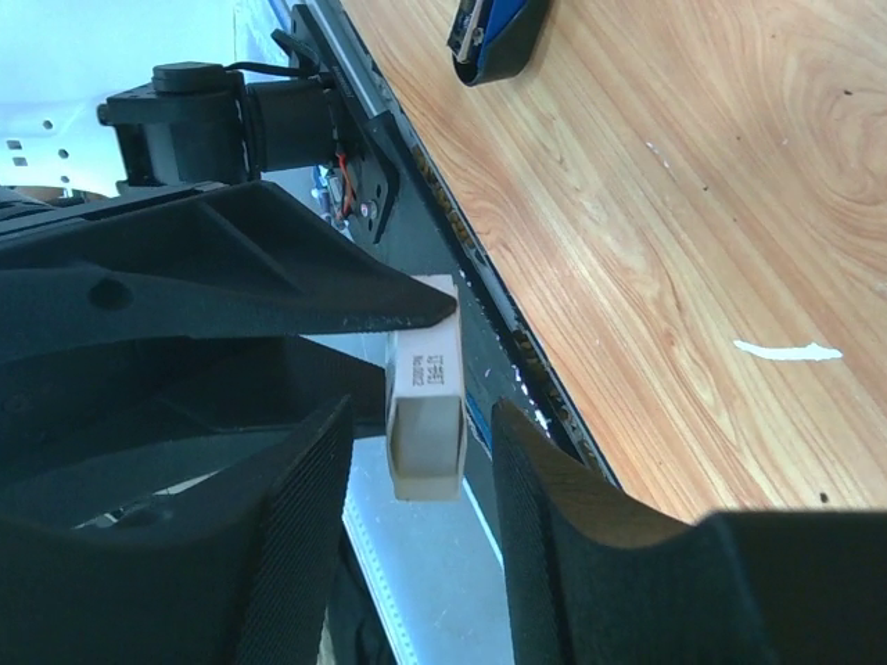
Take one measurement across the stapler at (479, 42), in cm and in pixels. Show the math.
Physical size: about 3.6 cm
Edge pixels: (448, 42), (535, 42)
Apparent size = 535 - 448 = 87 px
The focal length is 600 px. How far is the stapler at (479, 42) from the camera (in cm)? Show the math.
Distance from the camera = focal length * physical size / apparent size = 600 * 3.6 / 87 = 24.8 cm
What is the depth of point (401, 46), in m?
0.351
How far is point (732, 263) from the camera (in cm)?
19.1
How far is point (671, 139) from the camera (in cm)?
20.0
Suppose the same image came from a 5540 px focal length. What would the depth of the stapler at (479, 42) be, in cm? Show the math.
Distance from the camera = focal length * physical size / apparent size = 5540 * 3.6 / 87 = 229.2 cm
